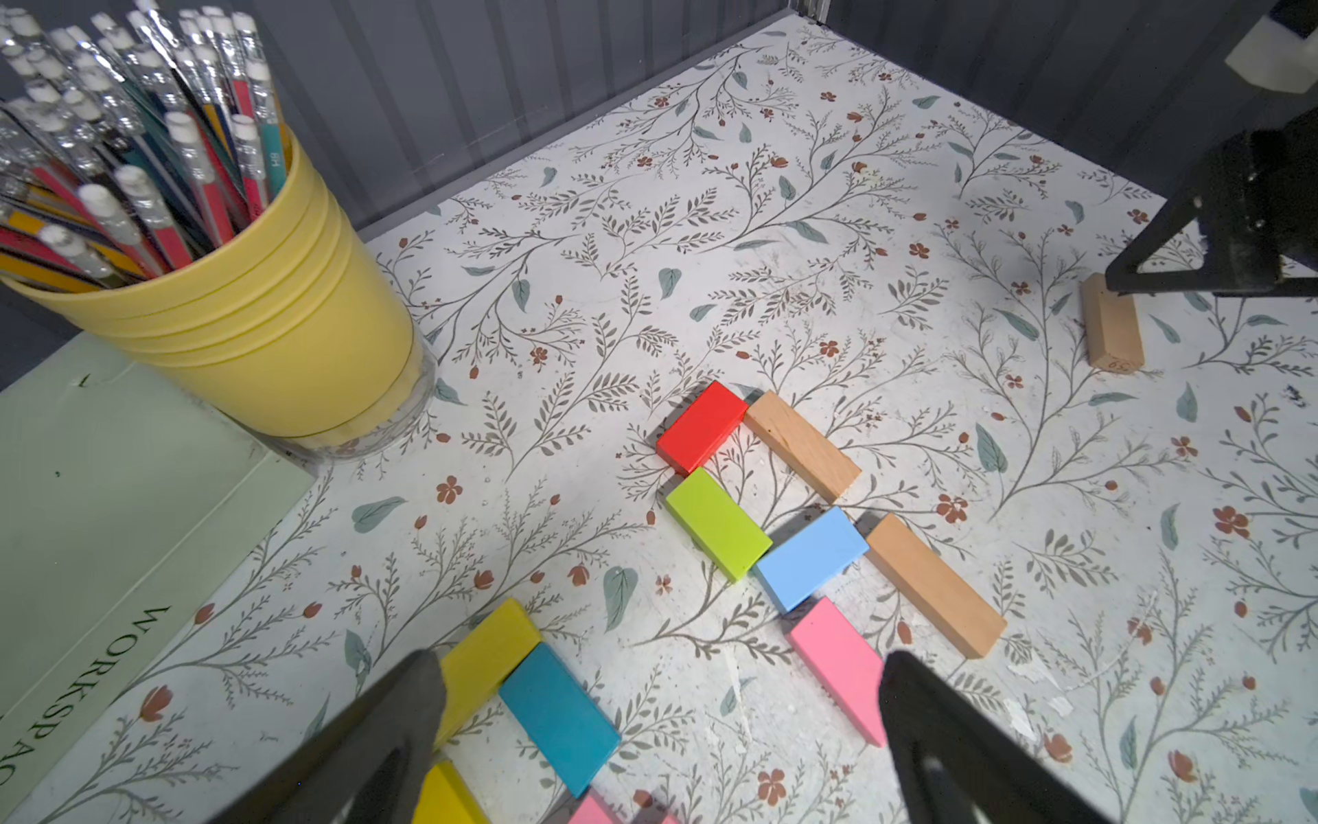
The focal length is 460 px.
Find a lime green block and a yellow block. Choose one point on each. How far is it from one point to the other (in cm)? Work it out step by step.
Lime green block: at (721, 527), depth ≈ 26.8 cm
Yellow block: at (501, 642), depth ≈ 24.2 cm
Difference in the image plane ≈ 12.9 cm
Depth difference = 26.8 - 24.2 = 2.6 cm
Distance = sqrt(difference in the image plane^2 + depth difference^2) = sqrt(12.9^2 + 2.6^2) = 13.2 cm
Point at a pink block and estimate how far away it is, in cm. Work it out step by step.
Location: (844, 662)
Edges: (828, 691), (877, 653)
Apparent size = sqrt((877 - 828)^2 + (691 - 653)^2) = 62 px
True size ≈ 3.1 cm
Depth = focal length * true size / apparent size = 460 * 3.1 / 62 = 23.0 cm
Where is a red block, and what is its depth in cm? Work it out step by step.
Location: (697, 433)
Edges: (669, 464), (735, 394)
Apparent size = sqrt((735 - 669)^2 + (464 - 394)^2) = 96 px
True size ≈ 6.2 cm
Depth = focal length * true size / apparent size = 460 * 6.2 / 96 = 29.7 cm
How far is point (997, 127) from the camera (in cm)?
45.6
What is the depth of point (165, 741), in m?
0.24
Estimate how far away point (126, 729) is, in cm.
23.9
